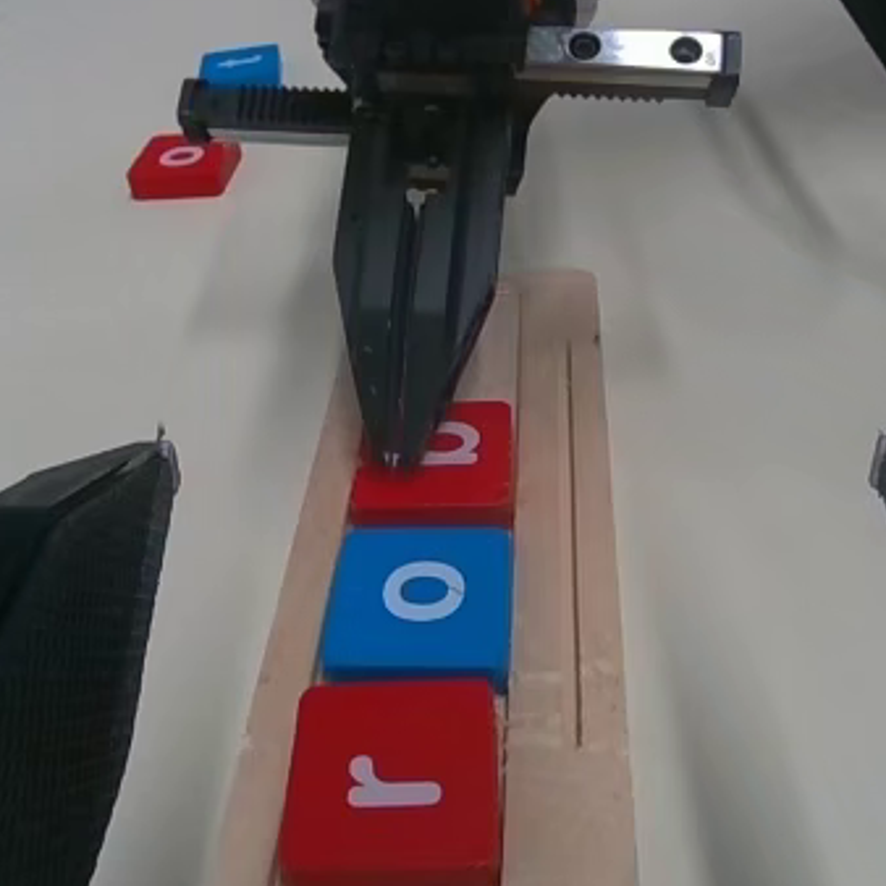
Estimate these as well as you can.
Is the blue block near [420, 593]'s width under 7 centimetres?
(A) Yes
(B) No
A
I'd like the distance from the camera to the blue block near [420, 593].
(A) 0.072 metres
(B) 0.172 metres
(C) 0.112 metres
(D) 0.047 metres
B
